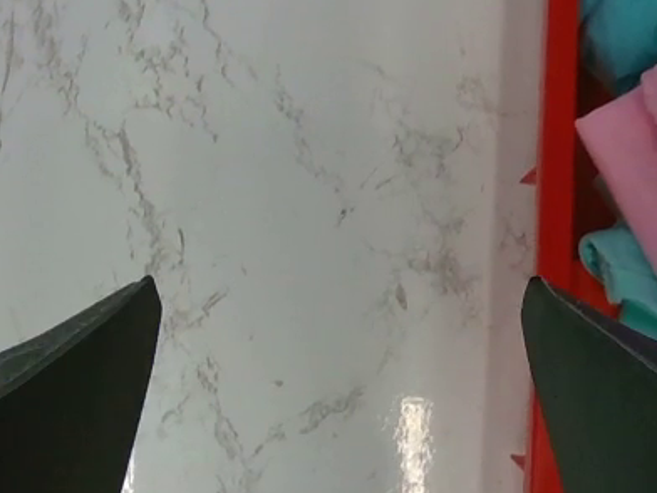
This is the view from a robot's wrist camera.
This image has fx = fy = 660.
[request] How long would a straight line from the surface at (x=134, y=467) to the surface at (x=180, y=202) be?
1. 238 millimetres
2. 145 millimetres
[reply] 2. 145 millimetres
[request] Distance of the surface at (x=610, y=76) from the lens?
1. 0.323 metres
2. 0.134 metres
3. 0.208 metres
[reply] 1. 0.323 metres
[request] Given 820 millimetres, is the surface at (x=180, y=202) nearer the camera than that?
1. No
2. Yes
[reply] 2. Yes
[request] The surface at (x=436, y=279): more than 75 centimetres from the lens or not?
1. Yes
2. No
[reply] 2. No
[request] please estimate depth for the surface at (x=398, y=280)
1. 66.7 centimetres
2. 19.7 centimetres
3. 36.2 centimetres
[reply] 3. 36.2 centimetres
